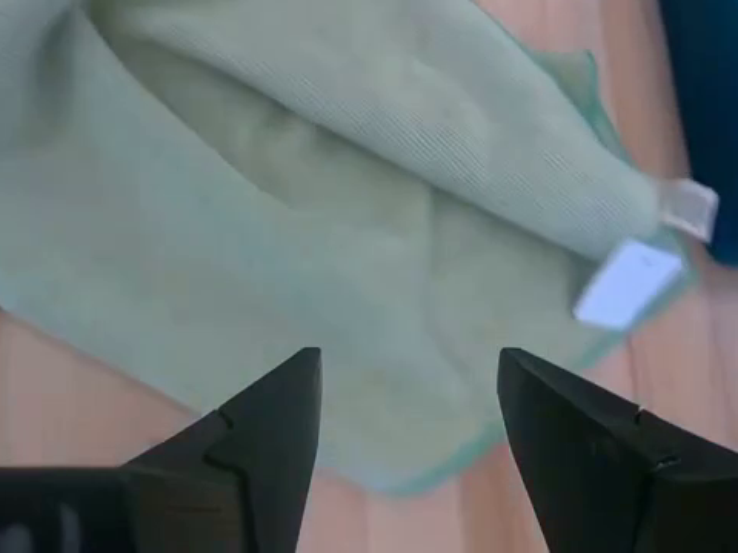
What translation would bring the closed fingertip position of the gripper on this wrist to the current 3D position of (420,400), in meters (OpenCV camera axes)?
(0.013, 0.037, 0.116)

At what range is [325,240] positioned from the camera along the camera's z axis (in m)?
0.226

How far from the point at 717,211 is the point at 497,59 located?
0.165 m

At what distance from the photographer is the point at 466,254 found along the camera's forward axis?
0.814ft

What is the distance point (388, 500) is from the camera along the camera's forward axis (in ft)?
0.694

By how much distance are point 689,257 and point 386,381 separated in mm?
211

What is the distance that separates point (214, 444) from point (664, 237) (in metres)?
0.254

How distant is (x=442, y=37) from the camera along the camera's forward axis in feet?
0.884

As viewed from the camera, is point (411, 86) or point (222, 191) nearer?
point (222, 191)

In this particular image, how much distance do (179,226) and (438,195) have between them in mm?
124

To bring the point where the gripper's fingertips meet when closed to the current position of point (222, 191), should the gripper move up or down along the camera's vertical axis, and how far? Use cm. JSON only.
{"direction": "up", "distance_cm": 5.7}

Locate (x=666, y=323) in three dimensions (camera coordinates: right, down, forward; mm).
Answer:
(171, 27, 283)

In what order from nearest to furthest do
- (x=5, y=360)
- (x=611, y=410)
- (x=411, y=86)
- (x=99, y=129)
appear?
(x=611, y=410) < (x=5, y=360) < (x=99, y=129) < (x=411, y=86)

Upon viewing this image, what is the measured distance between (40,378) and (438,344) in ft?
0.535

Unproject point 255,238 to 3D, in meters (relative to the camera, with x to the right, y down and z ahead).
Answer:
(-0.049, -0.016, 0.216)

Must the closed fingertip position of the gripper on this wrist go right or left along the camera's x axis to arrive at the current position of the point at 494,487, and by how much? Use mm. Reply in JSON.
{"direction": "right", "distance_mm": 48}

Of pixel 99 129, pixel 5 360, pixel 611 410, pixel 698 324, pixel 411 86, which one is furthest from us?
pixel 698 324

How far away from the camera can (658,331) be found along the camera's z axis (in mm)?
280

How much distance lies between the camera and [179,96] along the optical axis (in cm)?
21.8

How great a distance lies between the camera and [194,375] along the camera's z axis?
19.7 centimetres

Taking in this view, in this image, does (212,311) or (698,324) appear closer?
(212,311)

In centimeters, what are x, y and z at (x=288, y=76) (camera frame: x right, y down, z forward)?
(-3.8, -9.6, 23.6)

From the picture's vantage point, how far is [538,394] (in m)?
0.085

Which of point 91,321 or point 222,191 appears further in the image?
point 222,191

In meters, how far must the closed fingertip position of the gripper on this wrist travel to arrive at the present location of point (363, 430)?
0.116

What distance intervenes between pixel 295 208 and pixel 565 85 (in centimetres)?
18.5

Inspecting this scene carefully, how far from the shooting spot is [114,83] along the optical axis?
0.690 feet
